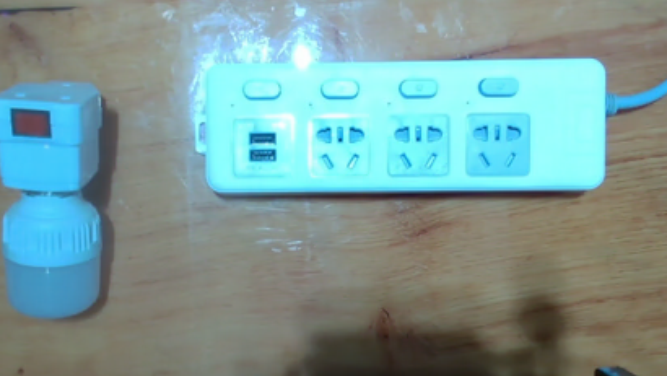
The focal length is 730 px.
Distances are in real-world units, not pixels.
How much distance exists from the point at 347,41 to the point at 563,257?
0.580 feet

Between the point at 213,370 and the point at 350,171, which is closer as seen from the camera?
the point at 350,171

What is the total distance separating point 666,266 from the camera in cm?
43.4

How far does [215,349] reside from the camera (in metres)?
0.42

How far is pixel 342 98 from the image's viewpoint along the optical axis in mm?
396

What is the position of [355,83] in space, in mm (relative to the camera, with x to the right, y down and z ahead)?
(12, -55, 394)

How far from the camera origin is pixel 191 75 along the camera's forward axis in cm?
42.4

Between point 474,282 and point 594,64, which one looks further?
point 474,282

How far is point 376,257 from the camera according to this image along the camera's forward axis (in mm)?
427

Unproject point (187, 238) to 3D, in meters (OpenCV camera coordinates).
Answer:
(-0.085, 0.029, 0.423)

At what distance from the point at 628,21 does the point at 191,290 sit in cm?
29.5

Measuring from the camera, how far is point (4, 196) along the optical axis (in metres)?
0.42

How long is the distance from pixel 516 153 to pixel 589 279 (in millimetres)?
93

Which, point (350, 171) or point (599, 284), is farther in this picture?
point (599, 284)

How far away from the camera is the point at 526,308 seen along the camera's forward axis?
0.43 meters

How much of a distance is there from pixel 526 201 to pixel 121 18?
0.26 meters

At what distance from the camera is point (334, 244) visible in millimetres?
426

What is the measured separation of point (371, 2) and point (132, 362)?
9.84 inches

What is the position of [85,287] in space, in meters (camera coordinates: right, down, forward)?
(-0.132, 0.053, 0.386)

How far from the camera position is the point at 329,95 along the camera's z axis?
1.291 ft

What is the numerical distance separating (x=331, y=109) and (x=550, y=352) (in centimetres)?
19.0
